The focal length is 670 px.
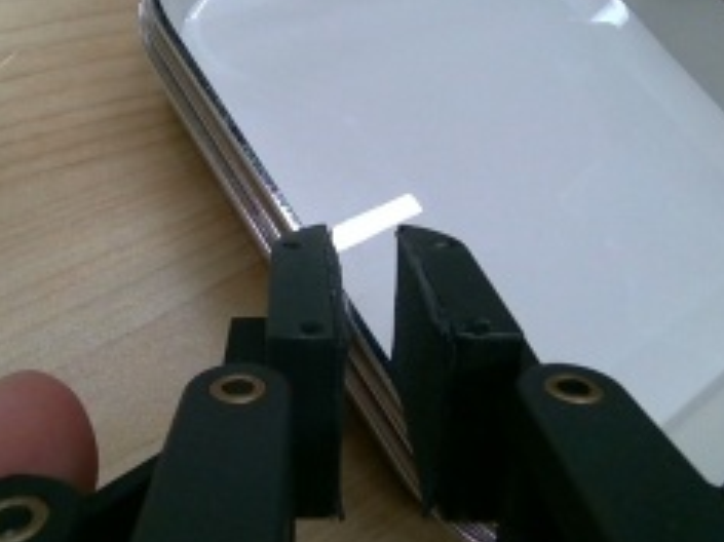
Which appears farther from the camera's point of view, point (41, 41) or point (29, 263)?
point (41, 41)

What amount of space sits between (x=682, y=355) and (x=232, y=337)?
4.89 inches

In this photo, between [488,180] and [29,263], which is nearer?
[29,263]

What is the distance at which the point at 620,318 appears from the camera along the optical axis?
6.54 inches

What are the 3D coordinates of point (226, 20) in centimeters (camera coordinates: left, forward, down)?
(3.4, 16.2, -6.3)

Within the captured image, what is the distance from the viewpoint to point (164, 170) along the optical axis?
14.3 cm

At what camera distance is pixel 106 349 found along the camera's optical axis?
12.2cm

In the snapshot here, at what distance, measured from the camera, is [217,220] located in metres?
0.14

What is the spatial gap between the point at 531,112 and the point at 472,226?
44mm

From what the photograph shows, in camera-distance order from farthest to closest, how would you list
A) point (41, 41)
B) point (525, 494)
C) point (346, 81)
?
point (346, 81) > point (41, 41) > point (525, 494)

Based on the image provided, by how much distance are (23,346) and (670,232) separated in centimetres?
15.9

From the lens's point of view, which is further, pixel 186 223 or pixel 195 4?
pixel 195 4

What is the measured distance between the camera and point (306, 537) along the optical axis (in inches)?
4.72

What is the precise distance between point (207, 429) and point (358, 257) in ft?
0.26

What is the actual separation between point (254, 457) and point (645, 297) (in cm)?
13.7

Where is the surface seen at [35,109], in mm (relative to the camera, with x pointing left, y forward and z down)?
(71, 138, -35)

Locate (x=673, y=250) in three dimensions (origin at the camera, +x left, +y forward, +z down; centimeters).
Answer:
(-8.0, 18.1, -0.5)

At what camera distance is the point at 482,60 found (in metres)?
0.19

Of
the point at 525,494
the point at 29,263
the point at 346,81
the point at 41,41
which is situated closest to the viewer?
the point at 525,494

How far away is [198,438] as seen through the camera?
0.203ft

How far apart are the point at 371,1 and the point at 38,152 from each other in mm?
99

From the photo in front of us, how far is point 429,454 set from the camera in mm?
82

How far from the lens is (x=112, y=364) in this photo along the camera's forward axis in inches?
4.75
